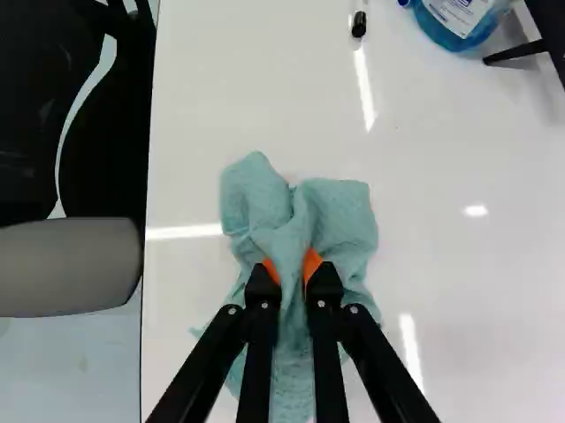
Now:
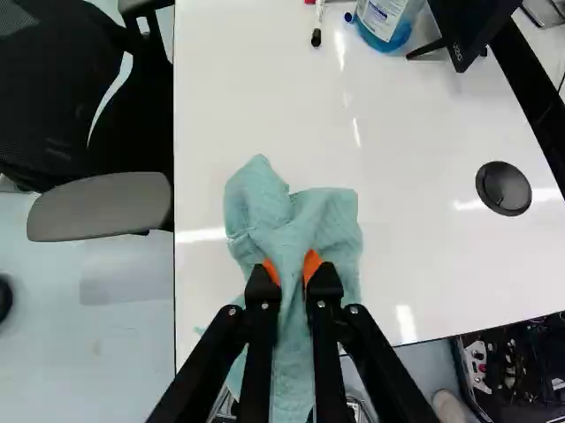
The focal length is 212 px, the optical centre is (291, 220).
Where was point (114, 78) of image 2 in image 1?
[94, 66]
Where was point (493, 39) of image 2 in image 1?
out of view
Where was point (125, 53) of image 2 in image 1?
[107, 37]
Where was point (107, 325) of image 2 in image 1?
[94, 339]
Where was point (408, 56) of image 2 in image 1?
[487, 59]
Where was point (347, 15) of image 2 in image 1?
out of view
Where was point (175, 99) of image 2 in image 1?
[155, 107]
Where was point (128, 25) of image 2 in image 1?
[111, 4]
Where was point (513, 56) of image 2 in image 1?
out of view
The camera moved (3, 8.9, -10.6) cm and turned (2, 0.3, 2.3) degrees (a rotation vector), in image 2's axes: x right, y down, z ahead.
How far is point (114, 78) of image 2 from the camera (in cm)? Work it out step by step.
Match in image 1: (94, 66)
Lens distortion: too large to triangulate
Estimated depth ≈ 57.5 cm
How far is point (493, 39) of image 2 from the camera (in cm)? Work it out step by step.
Match in image 1: out of view, so can't triangulate
Estimated depth ≈ 40.4 cm
